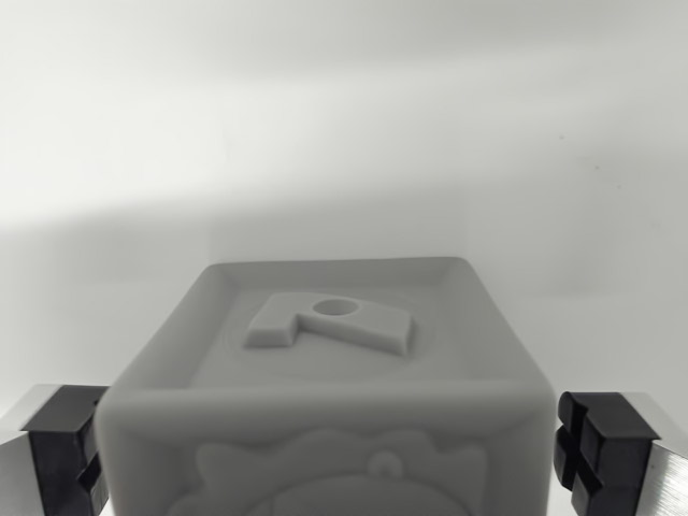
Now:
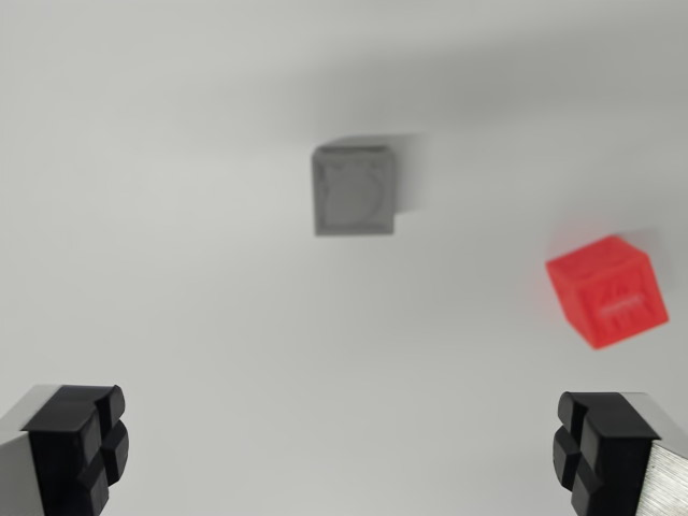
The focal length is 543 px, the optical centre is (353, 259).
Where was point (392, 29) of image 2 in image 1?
out of view
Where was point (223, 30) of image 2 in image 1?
out of view
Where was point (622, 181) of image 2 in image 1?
out of view
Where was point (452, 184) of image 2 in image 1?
[673, 378]
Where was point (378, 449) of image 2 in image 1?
out of view
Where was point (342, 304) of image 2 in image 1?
out of view
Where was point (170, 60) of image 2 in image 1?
out of view
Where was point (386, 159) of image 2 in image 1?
[508, 408]
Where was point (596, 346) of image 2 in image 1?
out of view
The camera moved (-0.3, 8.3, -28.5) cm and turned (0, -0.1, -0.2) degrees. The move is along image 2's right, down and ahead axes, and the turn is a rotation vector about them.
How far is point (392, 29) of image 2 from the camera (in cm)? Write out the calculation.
In image 1: out of view, so can't triangulate
Depth by eye ≈ 37.8 cm
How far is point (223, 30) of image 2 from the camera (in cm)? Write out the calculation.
In image 1: out of view, so can't triangulate
Depth by eye ≈ 38.0 cm
